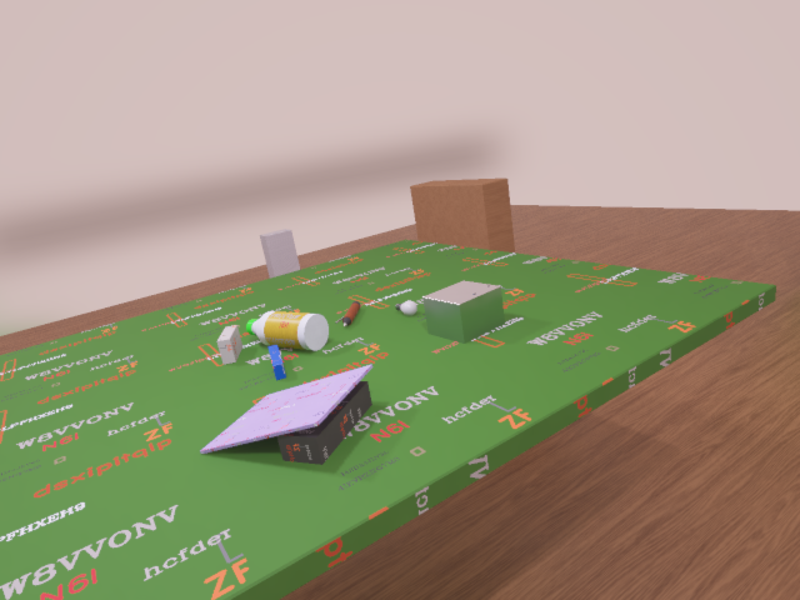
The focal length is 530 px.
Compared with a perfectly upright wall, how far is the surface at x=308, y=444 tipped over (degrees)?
1 deg
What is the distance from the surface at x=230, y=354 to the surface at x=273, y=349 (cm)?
9 cm
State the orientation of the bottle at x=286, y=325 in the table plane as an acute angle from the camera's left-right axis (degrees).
32 deg
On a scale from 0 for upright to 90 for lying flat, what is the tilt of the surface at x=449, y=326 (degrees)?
0 deg
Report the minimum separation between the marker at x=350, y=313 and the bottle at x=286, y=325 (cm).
6 cm
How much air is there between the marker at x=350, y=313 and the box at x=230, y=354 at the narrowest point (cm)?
19 cm
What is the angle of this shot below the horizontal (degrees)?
17 deg
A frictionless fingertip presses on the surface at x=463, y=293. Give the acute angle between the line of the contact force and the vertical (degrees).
0 deg
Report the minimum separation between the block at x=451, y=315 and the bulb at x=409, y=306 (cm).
9 cm
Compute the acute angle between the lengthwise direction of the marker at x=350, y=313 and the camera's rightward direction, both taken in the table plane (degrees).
84 deg
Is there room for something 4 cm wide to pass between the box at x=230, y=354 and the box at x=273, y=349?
yes
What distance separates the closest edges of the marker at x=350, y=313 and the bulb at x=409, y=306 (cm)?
8 cm
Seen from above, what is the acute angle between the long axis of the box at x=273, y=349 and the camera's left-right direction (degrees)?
72 deg
